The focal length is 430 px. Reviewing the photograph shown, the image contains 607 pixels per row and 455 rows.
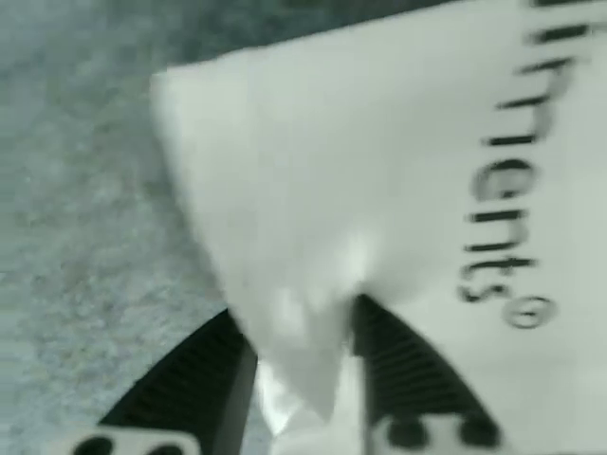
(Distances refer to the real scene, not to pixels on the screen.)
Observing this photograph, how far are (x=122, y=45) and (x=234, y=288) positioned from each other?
0.059 meters

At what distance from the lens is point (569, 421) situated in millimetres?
146

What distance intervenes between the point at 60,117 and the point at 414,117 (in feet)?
0.226

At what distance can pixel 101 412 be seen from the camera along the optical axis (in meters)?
0.133

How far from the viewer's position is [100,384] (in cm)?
12.5

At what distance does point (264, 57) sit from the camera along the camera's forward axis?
0.257 feet

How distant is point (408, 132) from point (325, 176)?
0.019 metres

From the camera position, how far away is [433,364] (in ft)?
0.312

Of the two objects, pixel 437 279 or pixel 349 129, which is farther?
pixel 437 279

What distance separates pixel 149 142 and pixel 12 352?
0.076 m

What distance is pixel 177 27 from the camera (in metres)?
0.075

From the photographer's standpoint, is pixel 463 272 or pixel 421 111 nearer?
pixel 421 111

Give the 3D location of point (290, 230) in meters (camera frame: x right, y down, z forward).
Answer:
(-0.003, 0.001, 0.101)

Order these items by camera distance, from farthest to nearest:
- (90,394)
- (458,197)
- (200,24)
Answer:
(90,394)
(458,197)
(200,24)

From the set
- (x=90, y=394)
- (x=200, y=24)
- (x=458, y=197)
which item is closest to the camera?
(x=200, y=24)

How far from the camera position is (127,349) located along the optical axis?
0.118 metres

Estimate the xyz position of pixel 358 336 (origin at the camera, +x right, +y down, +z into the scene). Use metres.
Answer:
(0.014, 0.027, 0.108)

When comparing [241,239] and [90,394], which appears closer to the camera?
[241,239]

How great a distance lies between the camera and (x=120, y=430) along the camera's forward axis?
0.075m

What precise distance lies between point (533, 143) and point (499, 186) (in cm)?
1.1

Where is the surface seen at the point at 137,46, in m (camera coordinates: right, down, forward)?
(-0.029, -0.032, 0.076)

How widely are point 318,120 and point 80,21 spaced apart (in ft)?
0.148

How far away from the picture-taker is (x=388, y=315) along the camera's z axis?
111 mm
